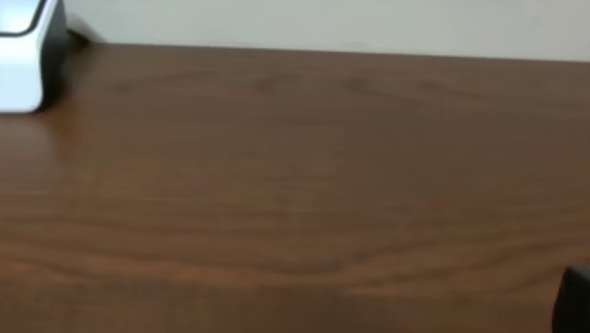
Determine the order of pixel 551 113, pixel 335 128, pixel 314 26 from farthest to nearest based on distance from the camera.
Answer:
pixel 314 26 → pixel 551 113 → pixel 335 128

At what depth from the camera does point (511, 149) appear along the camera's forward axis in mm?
473

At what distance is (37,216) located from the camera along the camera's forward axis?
1.183 ft

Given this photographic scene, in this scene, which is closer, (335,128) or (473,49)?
(335,128)

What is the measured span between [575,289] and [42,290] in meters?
0.293

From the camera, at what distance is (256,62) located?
22.64 inches

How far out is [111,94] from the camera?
0.500 metres

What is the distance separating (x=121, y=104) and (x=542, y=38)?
44.3cm

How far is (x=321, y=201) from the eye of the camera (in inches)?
15.68

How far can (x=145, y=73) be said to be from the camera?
0.541 m

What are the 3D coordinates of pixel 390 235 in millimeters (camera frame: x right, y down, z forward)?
(62, 44, 375)

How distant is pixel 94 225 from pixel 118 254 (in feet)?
0.110

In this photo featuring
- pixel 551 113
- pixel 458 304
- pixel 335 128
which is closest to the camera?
pixel 458 304

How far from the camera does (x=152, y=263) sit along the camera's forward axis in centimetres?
33.7

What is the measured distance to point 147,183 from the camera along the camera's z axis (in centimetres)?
39.9

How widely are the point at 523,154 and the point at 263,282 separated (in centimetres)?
25.7

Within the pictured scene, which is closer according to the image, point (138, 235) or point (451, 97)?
point (138, 235)

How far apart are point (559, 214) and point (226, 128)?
0.847 ft

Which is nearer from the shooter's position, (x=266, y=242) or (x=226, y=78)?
(x=266, y=242)

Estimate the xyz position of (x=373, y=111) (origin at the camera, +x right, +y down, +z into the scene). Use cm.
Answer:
(7.0, -5.1, 51.0)

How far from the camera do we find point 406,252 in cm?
36.3

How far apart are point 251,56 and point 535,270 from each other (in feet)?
1.146

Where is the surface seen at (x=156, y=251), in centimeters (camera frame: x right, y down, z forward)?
(-8.6, 5.2, 34.5)
